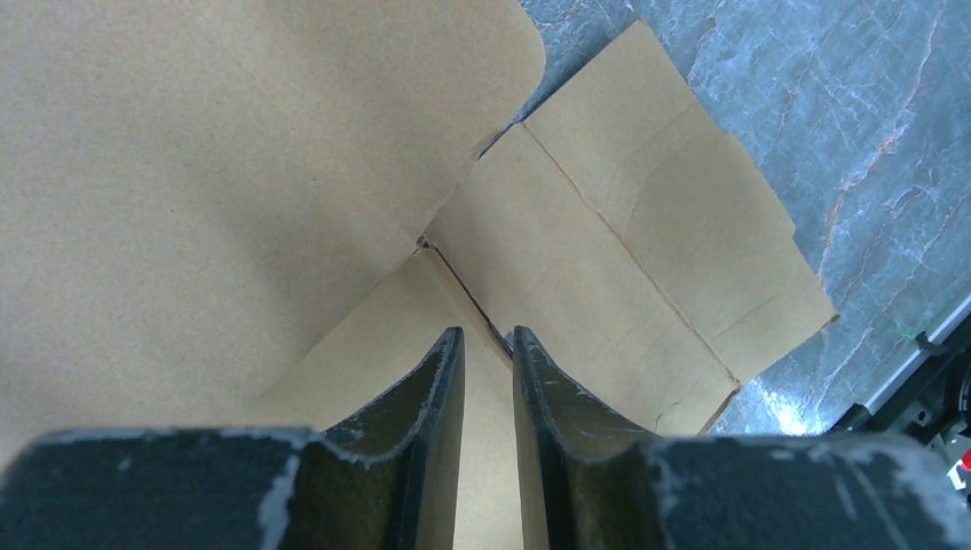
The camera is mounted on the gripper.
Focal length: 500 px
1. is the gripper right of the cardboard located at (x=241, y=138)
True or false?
True.
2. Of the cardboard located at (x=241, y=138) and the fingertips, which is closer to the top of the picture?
The cardboard located at (x=241, y=138).
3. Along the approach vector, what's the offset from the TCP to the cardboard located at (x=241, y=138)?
6.4 centimeters forward.
